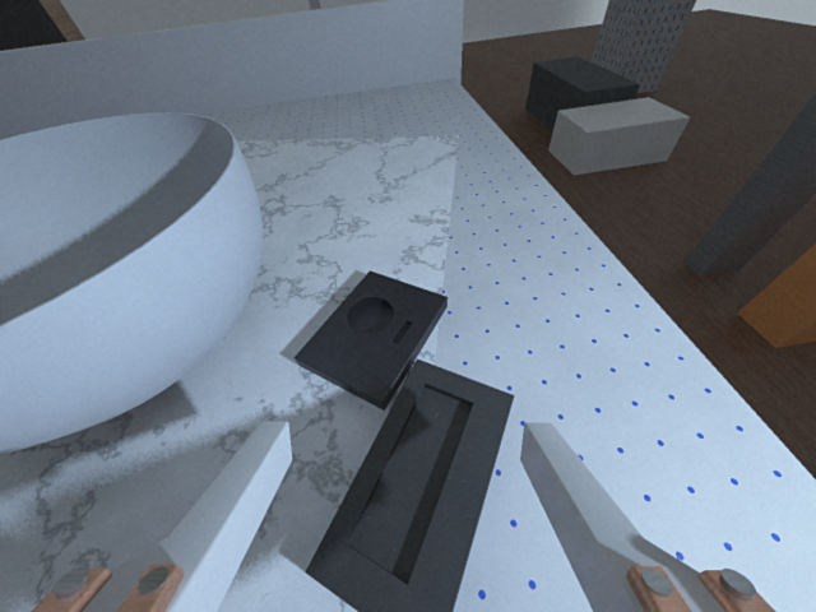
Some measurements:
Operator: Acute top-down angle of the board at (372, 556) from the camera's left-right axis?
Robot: 64 deg
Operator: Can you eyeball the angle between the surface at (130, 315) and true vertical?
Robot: 6 deg
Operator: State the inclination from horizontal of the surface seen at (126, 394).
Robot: 64 deg
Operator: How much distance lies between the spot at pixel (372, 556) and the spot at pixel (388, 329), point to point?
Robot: 11.0 cm
